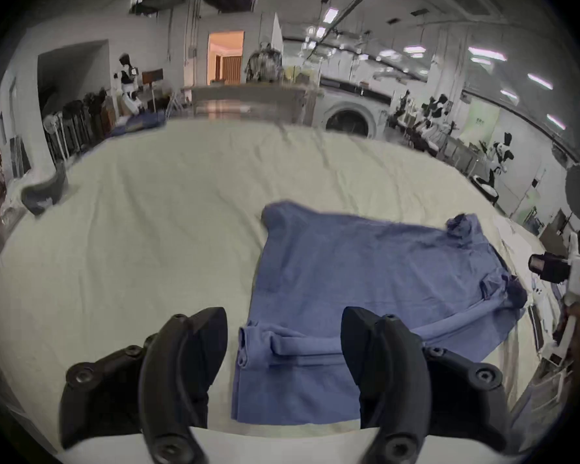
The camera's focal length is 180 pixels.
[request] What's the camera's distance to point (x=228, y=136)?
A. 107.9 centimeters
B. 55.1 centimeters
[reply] B.
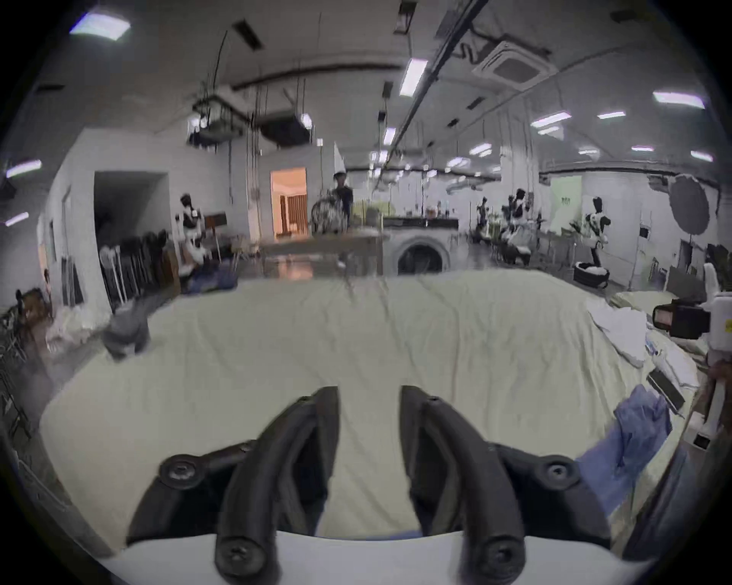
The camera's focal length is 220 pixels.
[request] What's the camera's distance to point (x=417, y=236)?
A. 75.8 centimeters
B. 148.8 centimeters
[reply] B.
